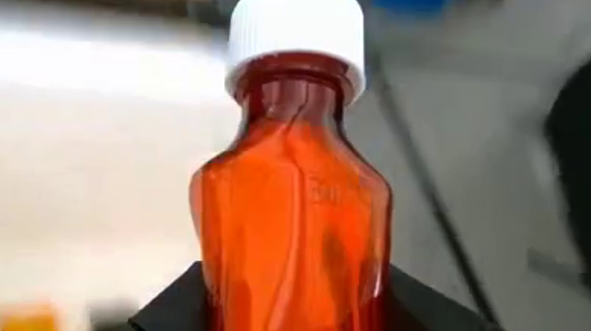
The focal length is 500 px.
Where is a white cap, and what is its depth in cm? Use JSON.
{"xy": [295, 16], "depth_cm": 9.1}
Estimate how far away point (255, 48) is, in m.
0.092
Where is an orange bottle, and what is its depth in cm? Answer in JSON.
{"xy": [289, 194], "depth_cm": 8.2}
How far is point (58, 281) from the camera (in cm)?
41.2
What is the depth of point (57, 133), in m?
0.300
